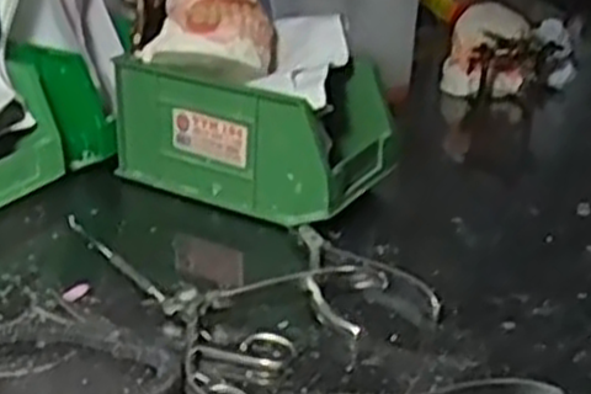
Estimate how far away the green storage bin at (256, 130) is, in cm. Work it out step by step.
Edges: (117, 143), (398, 144)
Physical size ≈ 19.1 cm
Size in the image = √((398 - 117)² + (144 - 143)²) = 281 px
Focal length ≈ 950 px
Depth = focal length × physical size / size in the image = 950 × 19.1 / 281 = 64.6 cm
